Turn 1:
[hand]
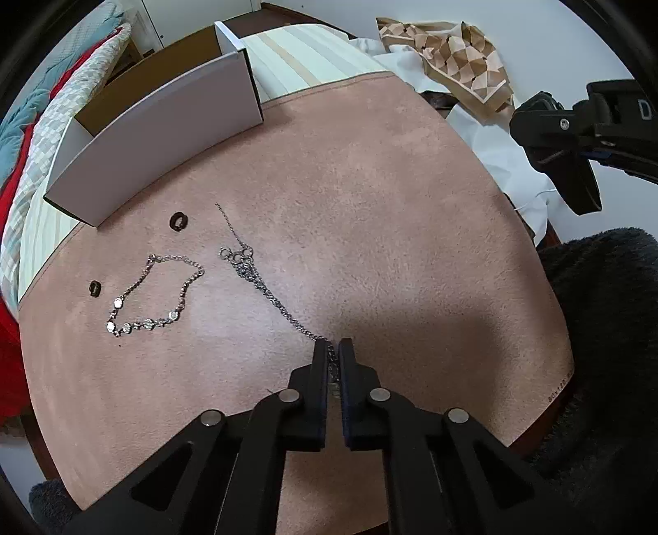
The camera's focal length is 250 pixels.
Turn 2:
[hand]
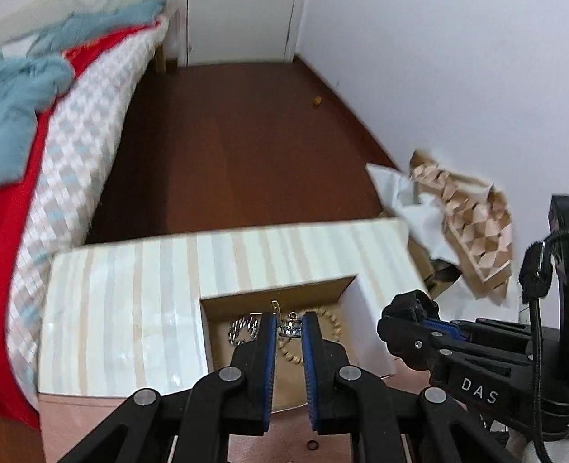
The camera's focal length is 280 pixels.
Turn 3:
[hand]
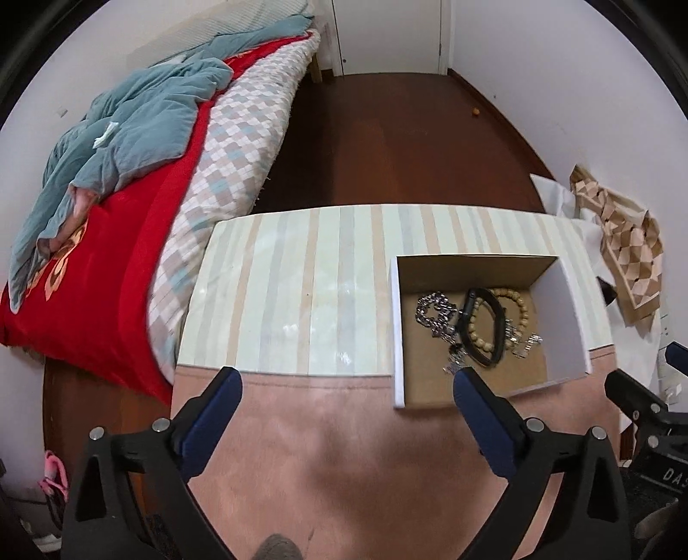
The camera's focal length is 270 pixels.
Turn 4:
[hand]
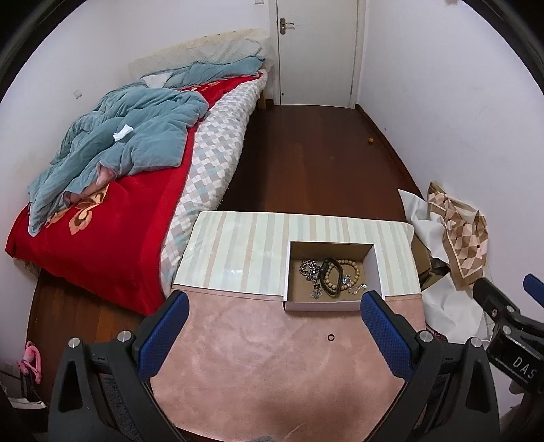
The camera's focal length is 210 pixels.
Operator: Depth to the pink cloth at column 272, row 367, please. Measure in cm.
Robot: 32.8 centimetres
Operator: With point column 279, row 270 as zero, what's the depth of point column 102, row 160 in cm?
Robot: 8.8 centimetres
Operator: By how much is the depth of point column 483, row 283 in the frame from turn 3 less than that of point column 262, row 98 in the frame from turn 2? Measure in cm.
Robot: 131.5 centimetres
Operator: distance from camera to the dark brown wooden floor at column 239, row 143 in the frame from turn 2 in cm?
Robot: 126.4 centimetres
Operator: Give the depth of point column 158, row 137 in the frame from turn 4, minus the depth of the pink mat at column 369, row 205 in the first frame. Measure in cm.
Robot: 44.5 centimetres
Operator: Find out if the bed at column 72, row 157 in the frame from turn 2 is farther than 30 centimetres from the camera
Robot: yep
